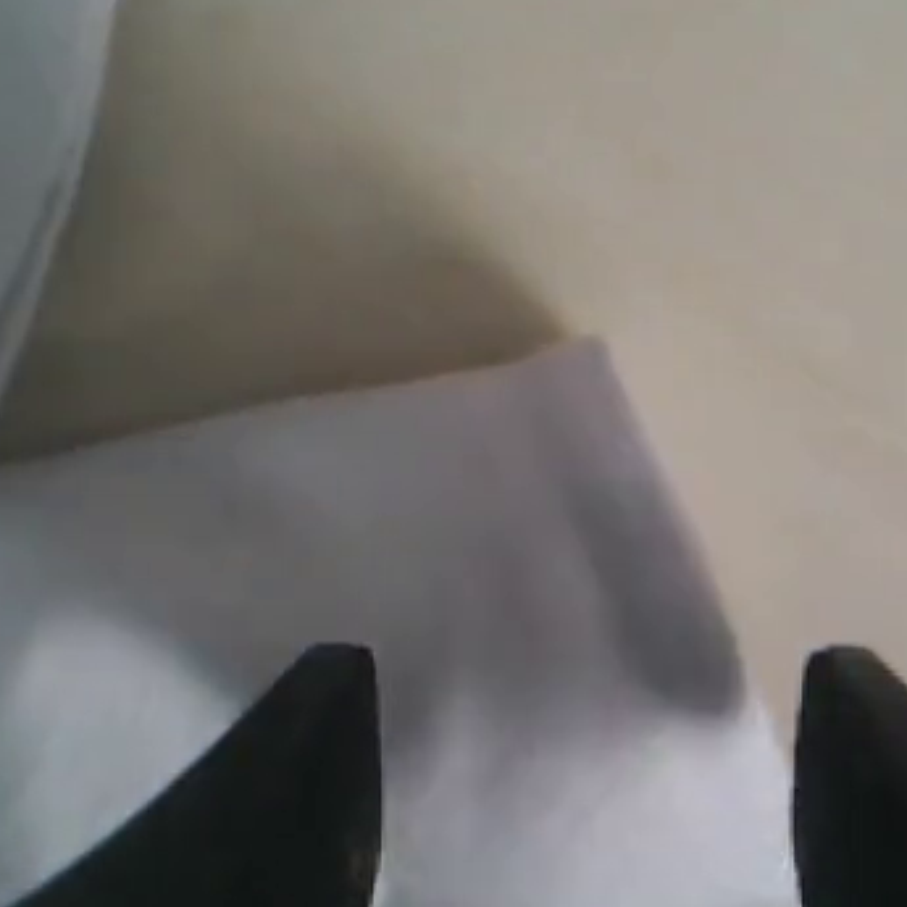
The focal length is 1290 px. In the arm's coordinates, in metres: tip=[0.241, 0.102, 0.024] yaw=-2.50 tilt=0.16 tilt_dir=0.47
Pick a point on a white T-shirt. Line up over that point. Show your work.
White T-shirt: at (277, 563)
Where the gripper would land: (616, 587)
Error right in the picture ≈ -0.037 m
Error up in the picture ≈ 0.002 m
Picture right, in the arm's axes = (cos(yaw), sin(yaw)) = (cos(-2.50), sin(-2.50)) = (-0.801, -0.598)
Picture up, in the arm's axes = (-sin(yaw), cos(yaw)) = (0.598, -0.801)
Move = error right × picture right + error up × picture up = -0.037 × (-0.801, -0.598) + 0.002 × (0.598, -0.801) = (0.031, 0.021) m
Target = tip + move = (0.241, 0.102) + (0.031, 0.021) = (0.272, 0.123) m
Distance to move = √(0.031² + 0.021²) = 0.037 m
Lined up to begin with (within 0.02 m)? 0.037 ≥ 0.02, so no
